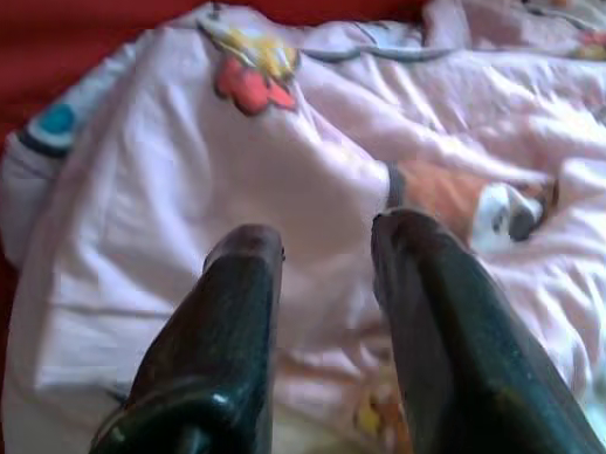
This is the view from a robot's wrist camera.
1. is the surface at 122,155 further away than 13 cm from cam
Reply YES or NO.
YES
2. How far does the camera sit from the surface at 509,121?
36.4 cm
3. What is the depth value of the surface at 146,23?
38.0 cm
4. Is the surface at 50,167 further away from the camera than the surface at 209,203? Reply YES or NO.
YES
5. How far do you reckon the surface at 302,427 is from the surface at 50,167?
26.1 cm
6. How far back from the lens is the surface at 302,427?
29.5 cm
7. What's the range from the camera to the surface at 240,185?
27.6 cm
